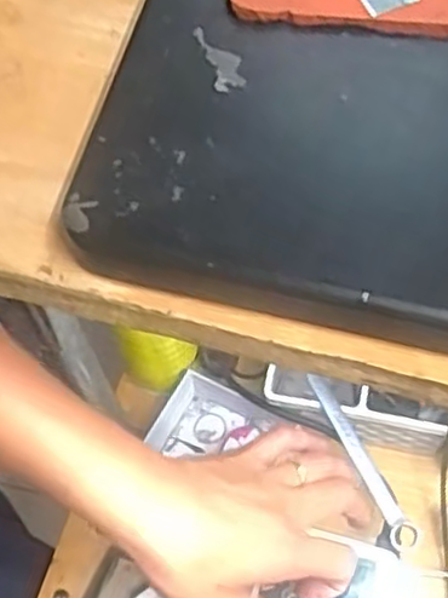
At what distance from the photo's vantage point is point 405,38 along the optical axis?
0.968 ft

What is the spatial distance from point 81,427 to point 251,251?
176 millimetres

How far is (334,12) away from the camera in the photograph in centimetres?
29.6

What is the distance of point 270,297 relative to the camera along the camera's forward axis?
262 mm

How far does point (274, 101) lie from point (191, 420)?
419mm

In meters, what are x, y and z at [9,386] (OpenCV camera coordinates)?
(-0.098, 0.042, 0.386)

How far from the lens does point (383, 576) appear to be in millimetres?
472

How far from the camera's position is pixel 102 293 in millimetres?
281

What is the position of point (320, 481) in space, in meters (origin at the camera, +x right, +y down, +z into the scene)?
(0.056, 0.107, 0.466)

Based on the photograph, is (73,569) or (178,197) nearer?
(178,197)

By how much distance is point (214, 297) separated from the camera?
0.27 meters

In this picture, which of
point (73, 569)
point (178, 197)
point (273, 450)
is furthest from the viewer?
point (73, 569)

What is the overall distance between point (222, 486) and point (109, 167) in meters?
0.21

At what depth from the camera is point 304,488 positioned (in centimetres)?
45.7

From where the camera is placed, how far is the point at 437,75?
288 mm

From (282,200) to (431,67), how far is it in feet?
0.24

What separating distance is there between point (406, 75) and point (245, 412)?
0.42 meters

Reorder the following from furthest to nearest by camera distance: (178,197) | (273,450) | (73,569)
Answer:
(73,569)
(273,450)
(178,197)

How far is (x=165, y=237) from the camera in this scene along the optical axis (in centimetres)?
26.5

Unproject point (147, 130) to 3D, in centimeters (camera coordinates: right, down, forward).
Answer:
(-2.4, -5.3, 28.2)

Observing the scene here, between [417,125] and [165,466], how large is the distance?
0.23m
